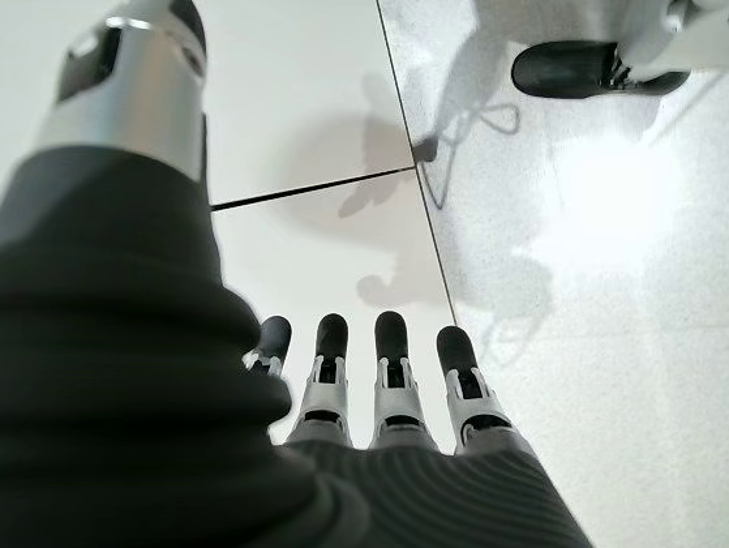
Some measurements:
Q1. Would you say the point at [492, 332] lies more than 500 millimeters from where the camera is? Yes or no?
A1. yes

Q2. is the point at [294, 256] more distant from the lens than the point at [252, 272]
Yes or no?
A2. yes

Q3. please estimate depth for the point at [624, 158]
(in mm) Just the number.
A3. 521

